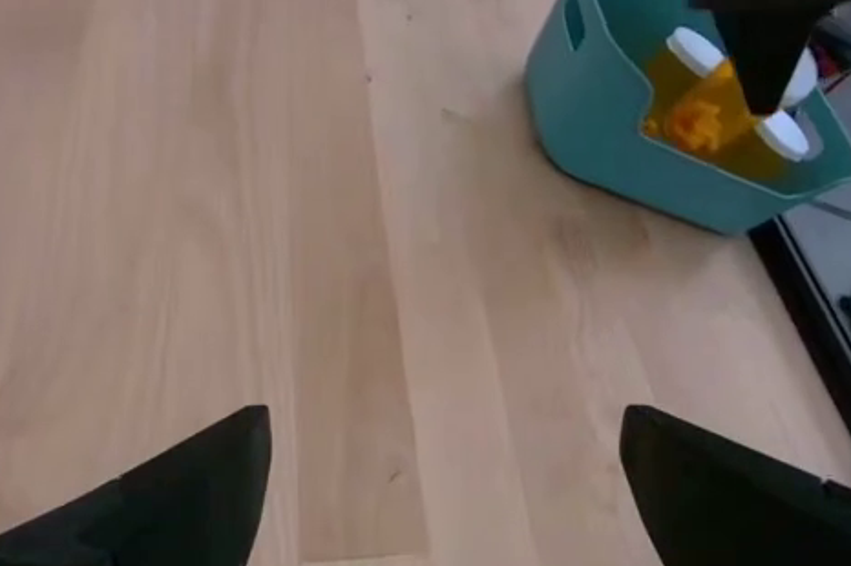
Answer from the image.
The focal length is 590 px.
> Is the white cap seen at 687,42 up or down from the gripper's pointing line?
Up.
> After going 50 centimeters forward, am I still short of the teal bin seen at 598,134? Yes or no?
No.
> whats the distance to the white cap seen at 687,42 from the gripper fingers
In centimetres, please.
37.9 centimeters.
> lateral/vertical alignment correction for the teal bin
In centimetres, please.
Right 10.6 centimeters, up 4.0 centimeters.
